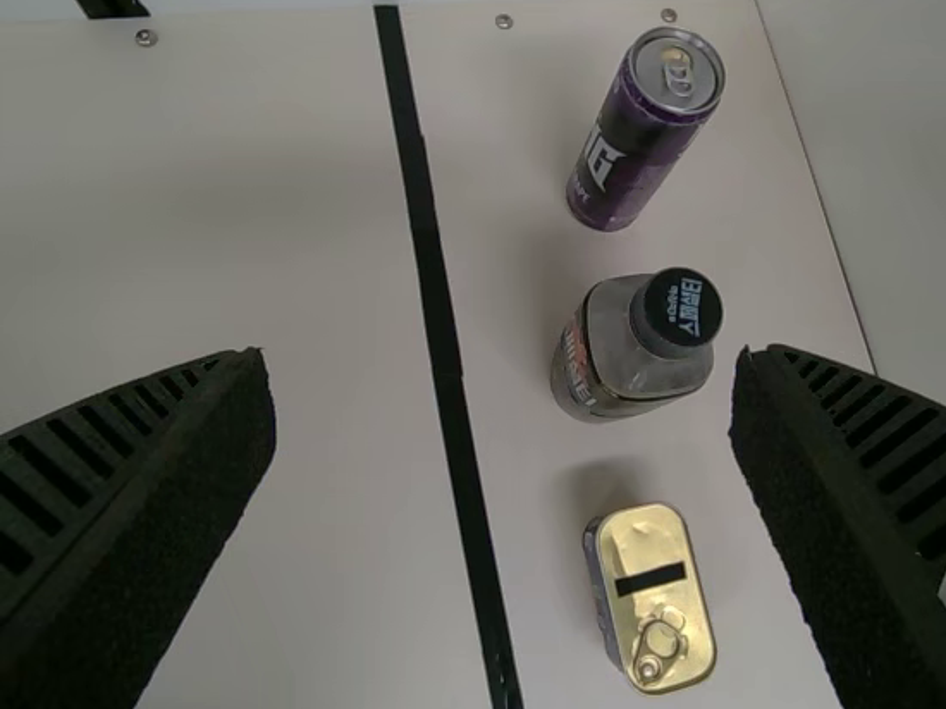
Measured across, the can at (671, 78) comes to 5.3 cm.
